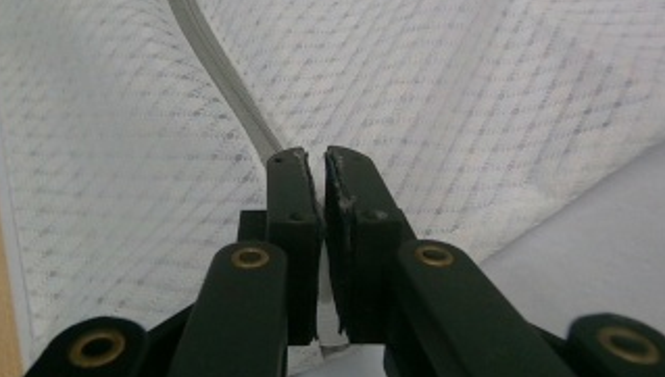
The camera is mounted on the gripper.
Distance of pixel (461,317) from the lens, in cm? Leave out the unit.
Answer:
6.1
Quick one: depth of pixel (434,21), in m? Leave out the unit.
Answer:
0.173
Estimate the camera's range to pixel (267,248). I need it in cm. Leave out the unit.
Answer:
7.4
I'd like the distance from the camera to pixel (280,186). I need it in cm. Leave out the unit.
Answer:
9.3
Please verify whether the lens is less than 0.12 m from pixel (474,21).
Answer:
No
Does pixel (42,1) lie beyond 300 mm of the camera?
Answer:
No
